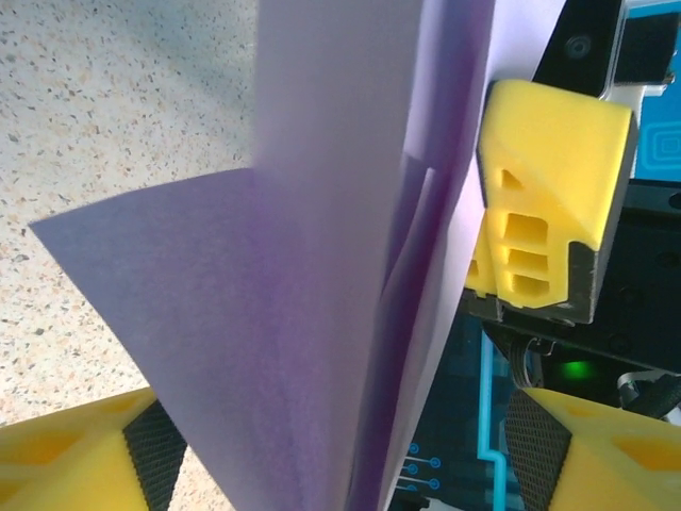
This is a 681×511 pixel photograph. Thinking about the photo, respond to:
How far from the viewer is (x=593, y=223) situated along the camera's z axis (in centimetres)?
8.8

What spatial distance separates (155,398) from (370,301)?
4.7cm

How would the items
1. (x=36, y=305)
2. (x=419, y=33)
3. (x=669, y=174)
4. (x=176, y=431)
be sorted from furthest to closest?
(x=669, y=174), (x=36, y=305), (x=176, y=431), (x=419, y=33)

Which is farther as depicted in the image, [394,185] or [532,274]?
[532,274]

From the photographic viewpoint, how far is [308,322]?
7.9cm

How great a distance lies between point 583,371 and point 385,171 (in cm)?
20.7

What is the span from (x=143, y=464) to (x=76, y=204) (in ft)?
0.605

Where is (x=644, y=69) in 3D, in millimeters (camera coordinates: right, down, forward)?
(107, -65, 145)

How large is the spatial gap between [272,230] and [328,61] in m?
0.034

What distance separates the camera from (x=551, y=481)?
0.243 ft

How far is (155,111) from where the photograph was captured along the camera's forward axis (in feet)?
0.866

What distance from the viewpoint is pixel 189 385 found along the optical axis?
0.251ft

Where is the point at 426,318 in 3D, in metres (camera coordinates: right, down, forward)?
(0.015, 0.011, 0.074)

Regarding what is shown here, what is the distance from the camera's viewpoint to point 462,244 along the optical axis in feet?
0.273

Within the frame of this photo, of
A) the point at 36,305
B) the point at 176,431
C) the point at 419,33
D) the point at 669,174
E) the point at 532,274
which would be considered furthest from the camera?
the point at 669,174

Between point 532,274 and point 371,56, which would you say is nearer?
point 371,56

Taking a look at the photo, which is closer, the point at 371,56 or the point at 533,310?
the point at 371,56

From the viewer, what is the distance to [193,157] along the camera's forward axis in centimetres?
29.9

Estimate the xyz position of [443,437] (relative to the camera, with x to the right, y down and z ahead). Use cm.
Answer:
(17.6, 31.3, 70.8)

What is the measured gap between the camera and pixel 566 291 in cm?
10.7

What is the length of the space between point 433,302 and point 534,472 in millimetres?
41

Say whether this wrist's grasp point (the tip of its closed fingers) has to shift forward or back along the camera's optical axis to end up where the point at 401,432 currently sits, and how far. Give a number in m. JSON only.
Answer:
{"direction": "back", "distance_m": 0.018}

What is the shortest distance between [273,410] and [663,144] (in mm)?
786

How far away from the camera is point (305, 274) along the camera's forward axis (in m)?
0.080

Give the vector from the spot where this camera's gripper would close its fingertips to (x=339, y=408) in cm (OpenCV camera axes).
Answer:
(-0.1, -0.7, -1.9)

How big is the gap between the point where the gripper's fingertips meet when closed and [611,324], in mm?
90

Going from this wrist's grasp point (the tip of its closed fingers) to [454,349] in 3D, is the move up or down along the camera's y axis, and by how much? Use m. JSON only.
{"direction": "down", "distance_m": 0.132}
